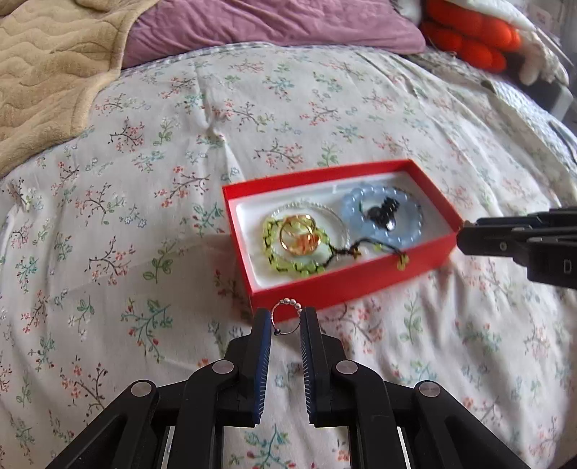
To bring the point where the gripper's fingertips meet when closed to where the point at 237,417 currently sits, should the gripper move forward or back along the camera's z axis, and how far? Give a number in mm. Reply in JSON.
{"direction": "back", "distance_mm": 68}

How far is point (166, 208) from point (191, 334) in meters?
0.128

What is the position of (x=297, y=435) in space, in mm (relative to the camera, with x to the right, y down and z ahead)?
(6, 131, 145)

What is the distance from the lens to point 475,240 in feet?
0.442

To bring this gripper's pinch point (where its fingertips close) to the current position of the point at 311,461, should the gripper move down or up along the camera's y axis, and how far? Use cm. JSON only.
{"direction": "down", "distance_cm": 11.4}

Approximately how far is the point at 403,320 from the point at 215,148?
267 millimetres

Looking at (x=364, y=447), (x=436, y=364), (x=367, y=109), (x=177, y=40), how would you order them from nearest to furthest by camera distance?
(x=364, y=447), (x=436, y=364), (x=367, y=109), (x=177, y=40)

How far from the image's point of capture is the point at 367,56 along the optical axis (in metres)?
0.429

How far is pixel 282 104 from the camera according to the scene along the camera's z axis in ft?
1.108

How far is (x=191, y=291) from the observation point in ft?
0.642

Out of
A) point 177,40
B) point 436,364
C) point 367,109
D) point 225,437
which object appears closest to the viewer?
point 225,437

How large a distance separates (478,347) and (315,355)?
195mm

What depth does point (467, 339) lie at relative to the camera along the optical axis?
7.30 inches

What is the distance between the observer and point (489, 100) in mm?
384

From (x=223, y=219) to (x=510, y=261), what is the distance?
0.324 meters

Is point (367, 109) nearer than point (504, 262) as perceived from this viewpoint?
No

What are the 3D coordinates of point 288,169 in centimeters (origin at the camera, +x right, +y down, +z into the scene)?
(-0.1, -8.0, 28.1)

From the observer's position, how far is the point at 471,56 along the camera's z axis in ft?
1.761

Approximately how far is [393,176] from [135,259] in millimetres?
251

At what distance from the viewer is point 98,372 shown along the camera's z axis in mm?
152

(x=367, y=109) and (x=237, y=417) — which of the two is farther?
(x=367, y=109)

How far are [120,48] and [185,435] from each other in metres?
0.630

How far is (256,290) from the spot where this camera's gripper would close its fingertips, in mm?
25

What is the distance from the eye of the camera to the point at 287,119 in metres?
0.330

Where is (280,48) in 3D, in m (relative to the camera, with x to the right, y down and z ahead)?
(-0.016, -0.379, 0.416)

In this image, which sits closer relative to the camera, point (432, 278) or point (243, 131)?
point (432, 278)

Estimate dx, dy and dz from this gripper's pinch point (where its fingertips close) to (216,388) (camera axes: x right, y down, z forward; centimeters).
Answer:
(-2.1, 0.8, -6.3)
